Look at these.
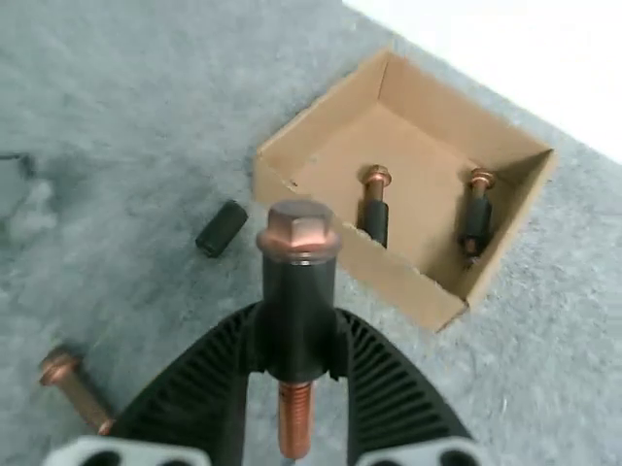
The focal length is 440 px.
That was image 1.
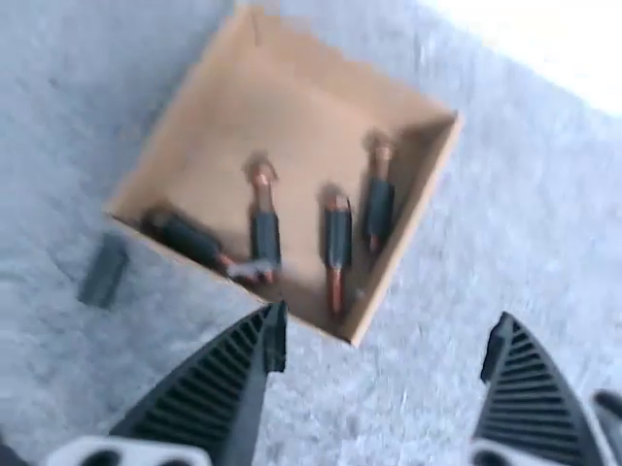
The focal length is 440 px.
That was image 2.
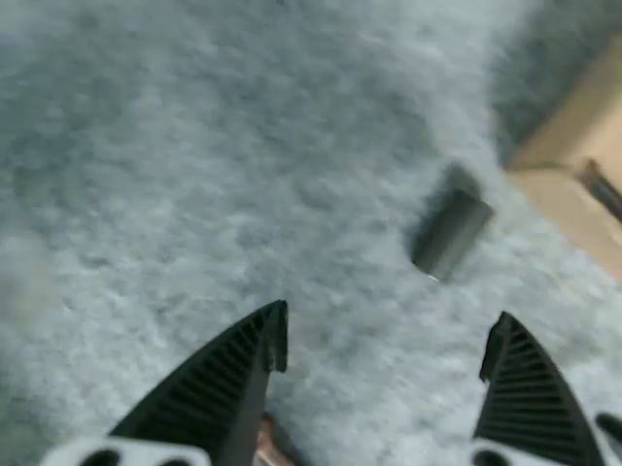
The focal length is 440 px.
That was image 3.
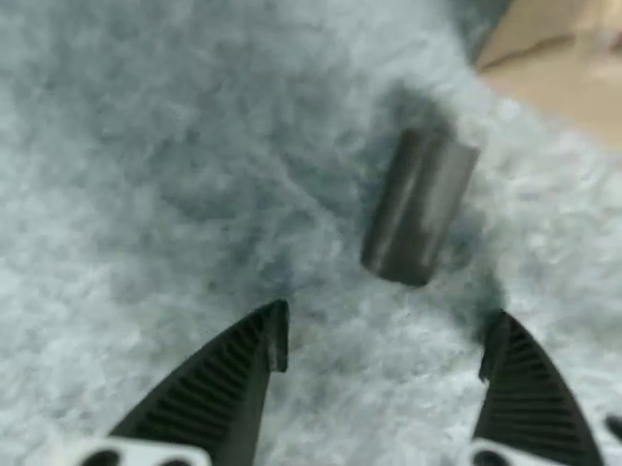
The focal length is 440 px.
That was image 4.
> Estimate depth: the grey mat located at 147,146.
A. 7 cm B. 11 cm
B. 11 cm
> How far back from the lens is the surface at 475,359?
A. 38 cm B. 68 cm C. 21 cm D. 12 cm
D. 12 cm
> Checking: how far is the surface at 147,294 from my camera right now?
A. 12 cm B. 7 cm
A. 12 cm
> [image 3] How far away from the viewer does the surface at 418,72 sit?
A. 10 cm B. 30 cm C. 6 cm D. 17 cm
D. 17 cm
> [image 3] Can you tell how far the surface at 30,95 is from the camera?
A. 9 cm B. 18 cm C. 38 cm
B. 18 cm
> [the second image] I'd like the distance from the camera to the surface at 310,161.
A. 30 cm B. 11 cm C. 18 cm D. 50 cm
A. 30 cm
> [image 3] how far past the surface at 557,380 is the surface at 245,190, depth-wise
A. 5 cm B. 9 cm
B. 9 cm
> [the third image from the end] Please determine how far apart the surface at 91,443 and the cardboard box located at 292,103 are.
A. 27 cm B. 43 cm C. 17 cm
A. 27 cm
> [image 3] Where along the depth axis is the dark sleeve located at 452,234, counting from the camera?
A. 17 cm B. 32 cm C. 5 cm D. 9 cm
A. 17 cm
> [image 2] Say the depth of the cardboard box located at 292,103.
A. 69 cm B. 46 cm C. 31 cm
C. 31 cm
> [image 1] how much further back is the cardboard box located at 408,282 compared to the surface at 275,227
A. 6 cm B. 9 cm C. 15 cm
C. 15 cm
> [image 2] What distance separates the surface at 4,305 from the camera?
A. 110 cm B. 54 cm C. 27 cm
C. 27 cm
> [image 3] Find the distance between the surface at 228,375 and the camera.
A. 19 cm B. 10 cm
B. 10 cm
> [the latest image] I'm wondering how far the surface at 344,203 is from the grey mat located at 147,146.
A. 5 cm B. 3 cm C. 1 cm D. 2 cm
A. 5 cm
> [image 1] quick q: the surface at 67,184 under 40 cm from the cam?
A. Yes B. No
A. Yes
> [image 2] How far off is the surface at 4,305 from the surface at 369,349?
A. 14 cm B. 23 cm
B. 23 cm
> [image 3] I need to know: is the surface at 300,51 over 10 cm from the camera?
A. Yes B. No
A. Yes
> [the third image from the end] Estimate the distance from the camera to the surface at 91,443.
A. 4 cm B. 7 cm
B. 7 cm
